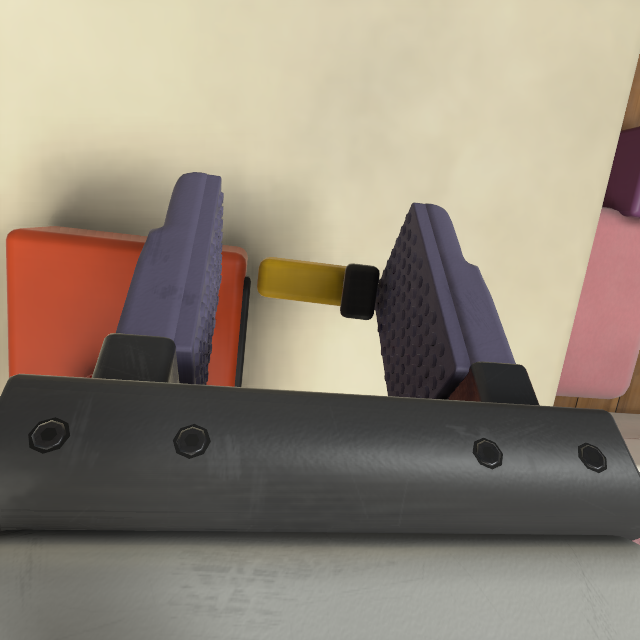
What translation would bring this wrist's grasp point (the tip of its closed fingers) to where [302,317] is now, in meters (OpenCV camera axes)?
(-0.004, 0.021, 0.064)

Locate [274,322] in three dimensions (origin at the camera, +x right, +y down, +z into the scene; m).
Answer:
(-0.019, 0.001, 0.192)

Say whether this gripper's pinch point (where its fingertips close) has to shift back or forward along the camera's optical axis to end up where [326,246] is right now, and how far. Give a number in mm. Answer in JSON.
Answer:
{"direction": "forward", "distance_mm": 59}

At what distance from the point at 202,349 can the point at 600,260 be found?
1.297m

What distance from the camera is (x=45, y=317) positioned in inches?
5.88

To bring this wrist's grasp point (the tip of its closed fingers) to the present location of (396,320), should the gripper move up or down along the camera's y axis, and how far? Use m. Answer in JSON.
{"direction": "down", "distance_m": 0.022}

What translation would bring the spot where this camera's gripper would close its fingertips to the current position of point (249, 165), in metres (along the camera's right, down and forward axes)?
(-0.024, -0.038, 0.047)

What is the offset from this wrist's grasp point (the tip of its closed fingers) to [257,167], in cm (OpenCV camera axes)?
(-2.1, -3.8, 4.8)

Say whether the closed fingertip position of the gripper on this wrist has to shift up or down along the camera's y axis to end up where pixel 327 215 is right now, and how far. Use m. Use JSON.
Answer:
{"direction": "up", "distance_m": 0.021}

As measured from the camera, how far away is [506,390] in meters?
0.083

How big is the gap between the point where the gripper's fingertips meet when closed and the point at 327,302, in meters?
0.020

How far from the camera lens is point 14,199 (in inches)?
6.61

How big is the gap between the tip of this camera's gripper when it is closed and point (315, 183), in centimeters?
6.2

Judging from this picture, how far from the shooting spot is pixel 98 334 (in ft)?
0.502

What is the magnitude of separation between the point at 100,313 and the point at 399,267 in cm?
9.9

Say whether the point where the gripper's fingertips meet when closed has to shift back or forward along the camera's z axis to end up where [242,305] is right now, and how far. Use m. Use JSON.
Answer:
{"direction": "forward", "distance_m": 0.030}

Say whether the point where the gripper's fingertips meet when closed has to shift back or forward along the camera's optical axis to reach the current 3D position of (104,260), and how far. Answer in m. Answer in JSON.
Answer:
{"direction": "forward", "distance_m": 0.018}

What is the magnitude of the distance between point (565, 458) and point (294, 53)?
6.44 inches

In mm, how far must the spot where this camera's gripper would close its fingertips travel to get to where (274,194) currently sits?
60

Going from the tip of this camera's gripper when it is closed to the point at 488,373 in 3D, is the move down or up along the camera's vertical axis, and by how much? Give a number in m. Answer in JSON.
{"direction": "down", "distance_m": 0.032}
